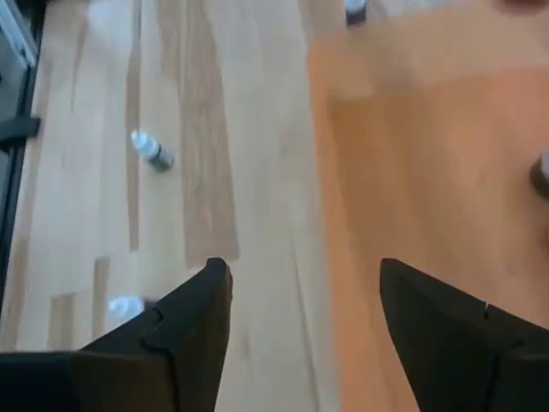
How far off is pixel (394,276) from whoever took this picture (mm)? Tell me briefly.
Somewhere near 95mm.
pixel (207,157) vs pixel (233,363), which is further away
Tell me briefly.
I think pixel (207,157).
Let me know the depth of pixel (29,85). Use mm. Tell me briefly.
That's 433mm.
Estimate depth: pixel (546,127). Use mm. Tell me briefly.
Maybe 264mm.
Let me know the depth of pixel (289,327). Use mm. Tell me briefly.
It's roughly 259mm from the lens.
